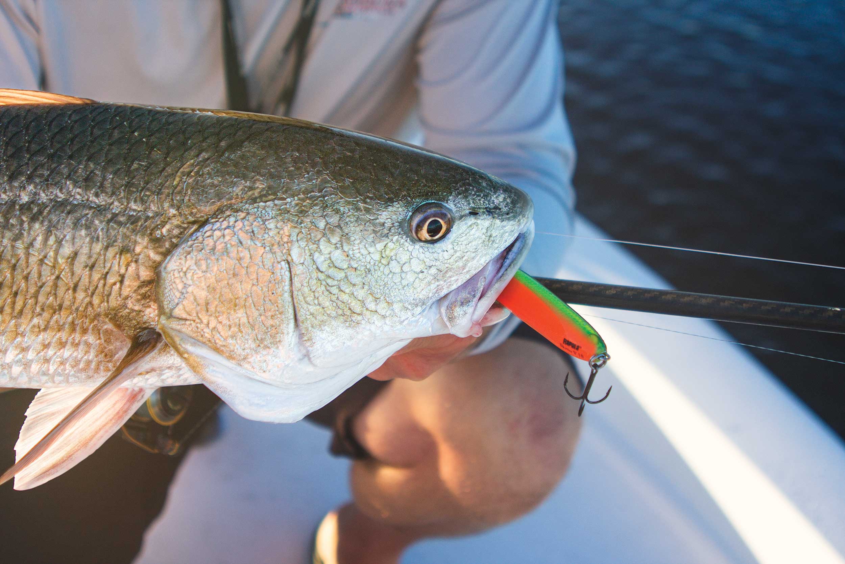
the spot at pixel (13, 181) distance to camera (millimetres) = 389
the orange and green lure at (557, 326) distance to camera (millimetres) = 380
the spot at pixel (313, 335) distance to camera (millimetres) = 382
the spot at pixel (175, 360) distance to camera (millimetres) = 394
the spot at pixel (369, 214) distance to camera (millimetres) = 375
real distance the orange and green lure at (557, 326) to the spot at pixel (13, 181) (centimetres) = 27.1
